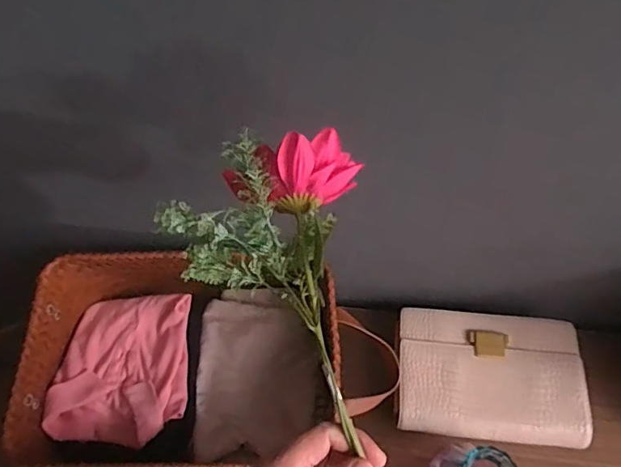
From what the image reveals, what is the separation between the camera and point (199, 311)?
757 mm

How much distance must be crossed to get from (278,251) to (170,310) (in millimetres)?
423

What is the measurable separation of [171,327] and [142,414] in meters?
0.12

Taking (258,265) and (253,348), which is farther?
(253,348)

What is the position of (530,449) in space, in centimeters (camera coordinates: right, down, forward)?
(29.3, 29.2, 69.5)

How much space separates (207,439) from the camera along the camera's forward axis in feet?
2.13

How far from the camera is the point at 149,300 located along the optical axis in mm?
750

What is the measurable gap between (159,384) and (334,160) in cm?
45.4

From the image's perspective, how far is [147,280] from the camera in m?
0.77

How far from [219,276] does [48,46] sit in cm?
30.9

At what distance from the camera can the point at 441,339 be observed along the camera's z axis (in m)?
0.71

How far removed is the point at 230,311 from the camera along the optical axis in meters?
0.76

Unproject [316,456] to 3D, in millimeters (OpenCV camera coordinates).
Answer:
(3, 147, 332)

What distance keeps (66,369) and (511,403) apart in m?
0.60

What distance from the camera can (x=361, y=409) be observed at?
607 mm

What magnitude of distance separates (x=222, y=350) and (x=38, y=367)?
241 millimetres

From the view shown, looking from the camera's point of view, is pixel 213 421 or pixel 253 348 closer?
pixel 213 421

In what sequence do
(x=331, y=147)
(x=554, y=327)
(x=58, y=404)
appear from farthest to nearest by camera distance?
(x=554, y=327), (x=58, y=404), (x=331, y=147)

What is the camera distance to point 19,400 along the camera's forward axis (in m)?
0.58

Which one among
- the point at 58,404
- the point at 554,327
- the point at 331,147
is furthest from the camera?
the point at 554,327

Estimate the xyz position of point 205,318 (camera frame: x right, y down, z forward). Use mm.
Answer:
(-159, 129, 752)

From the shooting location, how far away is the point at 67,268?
2.203 feet

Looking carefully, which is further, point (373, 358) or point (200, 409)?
point (373, 358)
